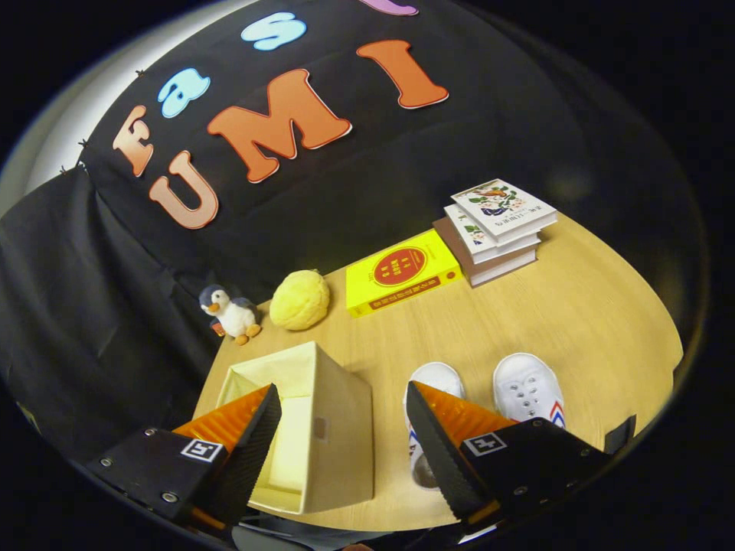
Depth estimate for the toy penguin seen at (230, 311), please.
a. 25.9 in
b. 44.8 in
a. 25.9 in
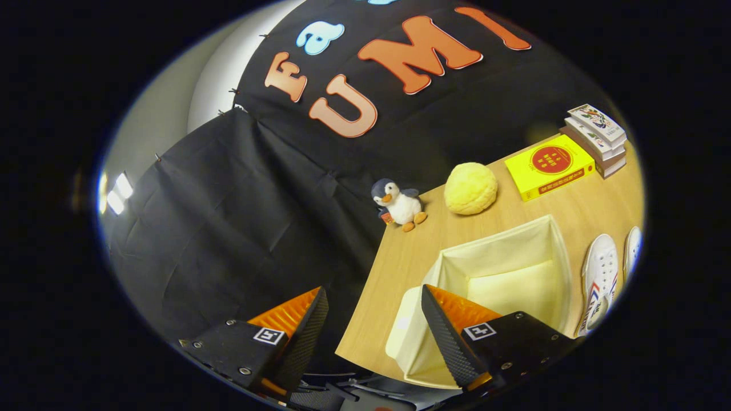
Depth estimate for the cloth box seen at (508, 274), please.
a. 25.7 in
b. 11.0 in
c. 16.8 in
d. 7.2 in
b. 11.0 in
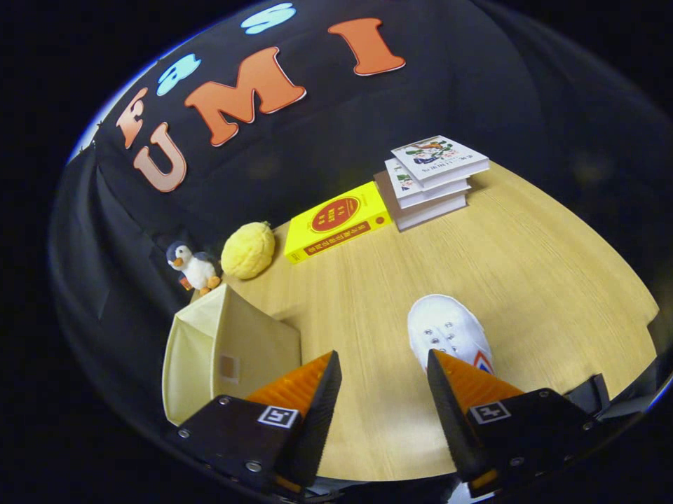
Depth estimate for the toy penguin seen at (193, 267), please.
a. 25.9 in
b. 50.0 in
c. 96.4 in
a. 25.9 in
